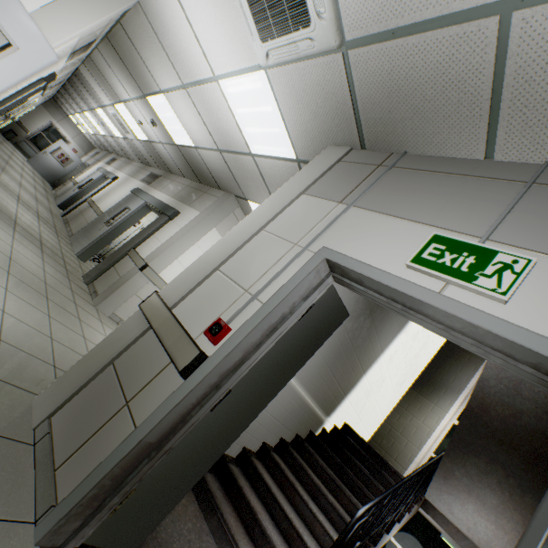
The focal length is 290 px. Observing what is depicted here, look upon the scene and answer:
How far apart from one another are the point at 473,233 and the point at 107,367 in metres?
2.47

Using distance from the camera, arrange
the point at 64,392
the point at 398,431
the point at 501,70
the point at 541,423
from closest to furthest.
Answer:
the point at 501,70
the point at 64,392
the point at 541,423
the point at 398,431

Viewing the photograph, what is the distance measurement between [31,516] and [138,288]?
427 centimetres

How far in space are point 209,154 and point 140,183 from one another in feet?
16.0

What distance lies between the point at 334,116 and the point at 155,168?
27.9 feet

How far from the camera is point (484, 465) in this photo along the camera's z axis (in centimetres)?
331

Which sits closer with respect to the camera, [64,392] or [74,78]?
[64,392]

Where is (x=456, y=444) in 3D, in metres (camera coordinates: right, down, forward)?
(2.24, 2.10, 3.53)

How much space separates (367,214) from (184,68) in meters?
3.52

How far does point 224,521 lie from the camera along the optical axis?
2588 millimetres

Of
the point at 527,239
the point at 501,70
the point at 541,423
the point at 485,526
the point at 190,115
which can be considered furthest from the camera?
the point at 190,115

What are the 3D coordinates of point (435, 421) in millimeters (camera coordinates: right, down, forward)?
(3497, 3211, 6233)

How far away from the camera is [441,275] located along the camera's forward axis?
1454mm

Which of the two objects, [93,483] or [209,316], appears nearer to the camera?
[93,483]

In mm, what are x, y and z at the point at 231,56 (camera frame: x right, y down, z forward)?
(-439, -2260, 3048)

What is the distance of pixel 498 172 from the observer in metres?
1.81

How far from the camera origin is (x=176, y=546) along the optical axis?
2.10 metres

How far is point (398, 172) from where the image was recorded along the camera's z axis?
87.3 inches

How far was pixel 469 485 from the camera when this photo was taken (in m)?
3.52

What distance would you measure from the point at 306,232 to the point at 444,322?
1.11 meters

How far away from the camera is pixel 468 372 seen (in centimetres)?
662

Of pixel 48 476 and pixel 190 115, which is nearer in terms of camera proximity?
pixel 48 476

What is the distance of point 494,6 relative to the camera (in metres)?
1.44
